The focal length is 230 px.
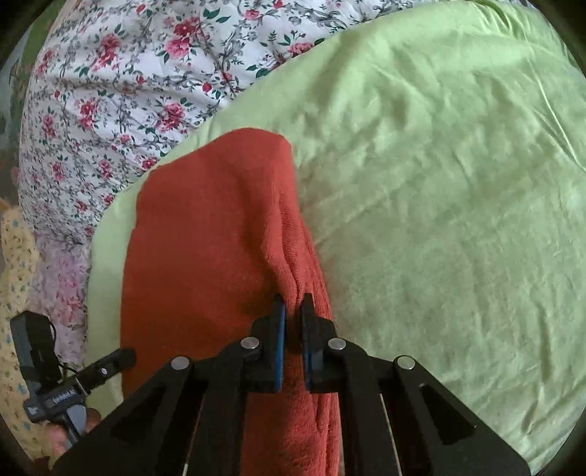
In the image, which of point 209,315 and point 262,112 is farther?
point 262,112

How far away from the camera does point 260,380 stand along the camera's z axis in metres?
0.062

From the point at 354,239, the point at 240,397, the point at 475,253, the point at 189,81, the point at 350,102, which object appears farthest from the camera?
the point at 189,81

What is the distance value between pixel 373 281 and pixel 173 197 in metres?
0.178

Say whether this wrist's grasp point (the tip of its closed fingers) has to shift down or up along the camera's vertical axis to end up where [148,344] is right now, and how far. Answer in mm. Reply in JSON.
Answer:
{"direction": "down", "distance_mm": 48}

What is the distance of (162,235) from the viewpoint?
177mm

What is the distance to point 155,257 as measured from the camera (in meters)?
0.172

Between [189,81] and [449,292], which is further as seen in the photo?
[189,81]

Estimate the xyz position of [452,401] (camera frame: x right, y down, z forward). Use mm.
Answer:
(49, 48, 43)

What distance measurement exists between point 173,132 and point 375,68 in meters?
0.261

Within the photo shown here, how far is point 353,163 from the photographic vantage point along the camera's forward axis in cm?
14.4

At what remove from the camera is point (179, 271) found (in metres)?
0.153

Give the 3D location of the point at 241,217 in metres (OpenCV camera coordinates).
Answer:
(-0.031, -0.017, 0.140)

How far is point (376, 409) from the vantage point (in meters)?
0.045

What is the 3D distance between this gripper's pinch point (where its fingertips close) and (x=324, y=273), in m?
0.028

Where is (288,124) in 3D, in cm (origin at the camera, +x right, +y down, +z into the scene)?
(-0.2, -10.8, 18.4)

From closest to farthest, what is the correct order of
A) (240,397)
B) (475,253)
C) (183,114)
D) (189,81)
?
(240,397) → (475,253) → (189,81) → (183,114)

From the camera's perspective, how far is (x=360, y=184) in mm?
136

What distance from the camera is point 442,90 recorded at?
4.43 inches

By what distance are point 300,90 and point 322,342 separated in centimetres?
20.3

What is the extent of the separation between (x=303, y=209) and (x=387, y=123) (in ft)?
0.299

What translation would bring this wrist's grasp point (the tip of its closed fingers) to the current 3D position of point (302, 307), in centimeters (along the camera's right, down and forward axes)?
(0.4, -0.7, -2.7)

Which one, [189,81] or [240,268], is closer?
[240,268]

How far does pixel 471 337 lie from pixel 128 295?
269mm

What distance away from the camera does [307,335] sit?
3.24 inches

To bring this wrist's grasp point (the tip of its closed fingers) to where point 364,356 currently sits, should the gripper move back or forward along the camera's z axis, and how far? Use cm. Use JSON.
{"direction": "back", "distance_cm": 6.2}

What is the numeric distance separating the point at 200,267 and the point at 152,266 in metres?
0.065
